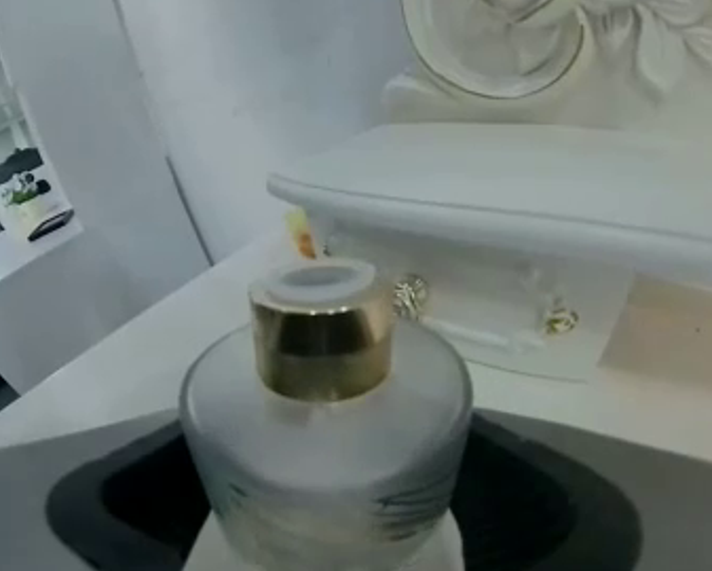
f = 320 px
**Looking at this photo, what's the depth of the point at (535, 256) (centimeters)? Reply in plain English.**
The distance from the camera to the point at (535, 256) is 10.1 cm.

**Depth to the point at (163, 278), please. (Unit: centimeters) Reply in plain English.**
In camera coordinates, the point at (163, 278) has a depth of 70.8 cm.

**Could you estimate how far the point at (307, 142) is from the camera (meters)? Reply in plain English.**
The depth of the point at (307, 142) is 0.361 m.

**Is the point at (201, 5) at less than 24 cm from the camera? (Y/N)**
N

